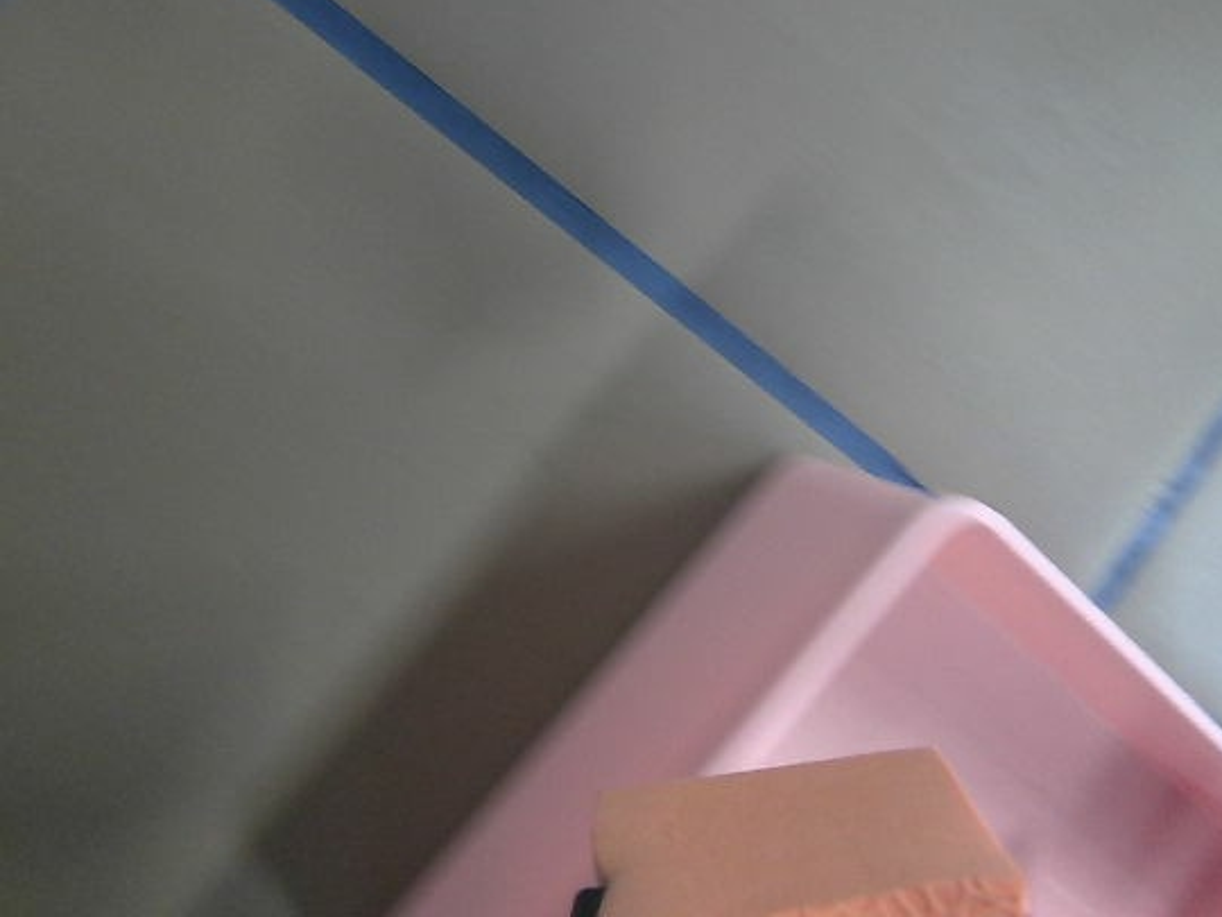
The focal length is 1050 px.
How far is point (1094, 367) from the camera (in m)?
0.401
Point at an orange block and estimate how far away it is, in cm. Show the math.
Position in the image: (815, 852)
Edges: (594, 833), (992, 833)
Size in the image = 992 - 594 = 398 px
Actual size ≈ 6.1 cm
Depth = focal length * actual size / size in the image = 1050 * 6.1 / 398 = 16.1 cm
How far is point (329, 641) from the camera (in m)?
0.313
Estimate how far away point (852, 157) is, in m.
0.351
